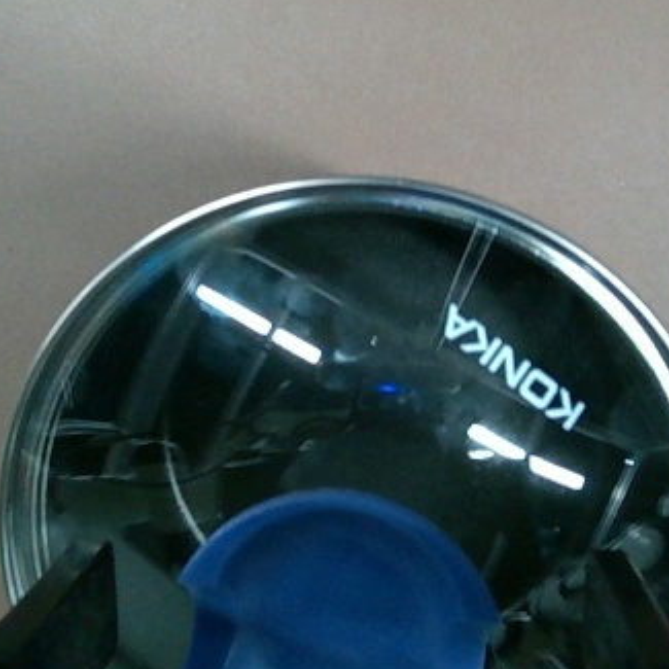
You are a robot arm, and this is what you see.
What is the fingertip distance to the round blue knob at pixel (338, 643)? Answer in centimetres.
1
